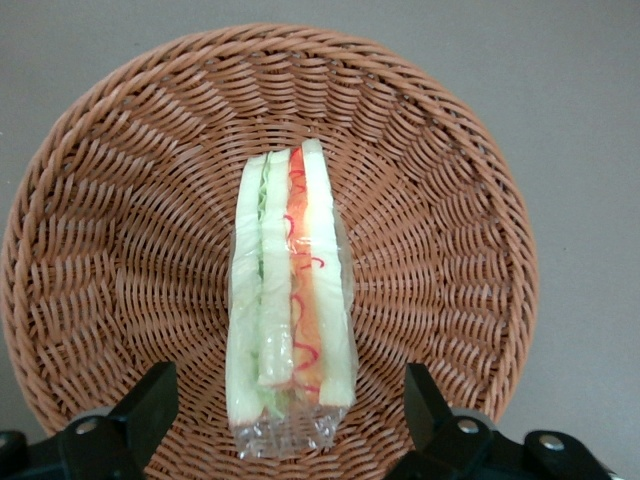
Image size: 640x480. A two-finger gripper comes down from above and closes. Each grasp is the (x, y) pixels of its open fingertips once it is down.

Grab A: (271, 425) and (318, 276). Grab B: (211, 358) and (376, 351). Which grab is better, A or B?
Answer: B

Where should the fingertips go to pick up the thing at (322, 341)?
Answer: [[218, 370], [370, 328]]

